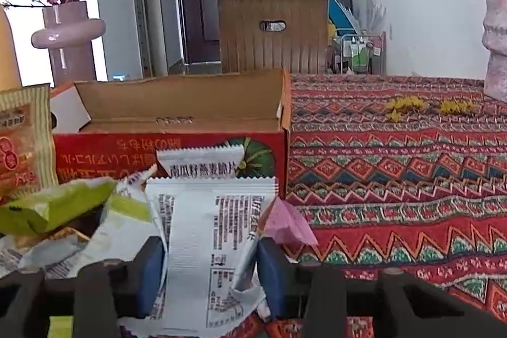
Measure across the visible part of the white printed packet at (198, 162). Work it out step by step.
Real span ≈ 5.9 cm
Opposite edges: (161, 164), (241, 161)
Span in pixels = √((241 − 161)² + (164 − 161)²) = 80 px
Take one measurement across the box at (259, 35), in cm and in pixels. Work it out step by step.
Real span ≈ 38.1 cm
Opposite edges: (219, 37), (328, 33)
Span in pixels = √((328 − 219)² + (37 − 33)²) = 109 px
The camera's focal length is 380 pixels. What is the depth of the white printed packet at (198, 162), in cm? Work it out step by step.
Depth = focal length × real span ÷ span in pixels = 380 × 5.9 ÷ 80 = 28.0 cm
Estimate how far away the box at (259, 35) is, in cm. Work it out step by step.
Depth = focal length × real span ÷ span in pixels = 380 × 38.1 ÷ 109 = 132.8 cm
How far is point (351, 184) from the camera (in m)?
0.347
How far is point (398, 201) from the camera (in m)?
0.310
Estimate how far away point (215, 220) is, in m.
0.145
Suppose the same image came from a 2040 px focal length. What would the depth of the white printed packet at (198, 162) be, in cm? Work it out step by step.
Depth = focal length × real span ÷ span in pixels = 2040 × 5.9 ÷ 80 = 150.4 cm
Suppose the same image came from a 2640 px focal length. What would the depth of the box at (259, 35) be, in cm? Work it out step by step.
Depth = focal length × real span ÷ span in pixels = 2640 × 38.1 ÷ 109 = 922.8 cm
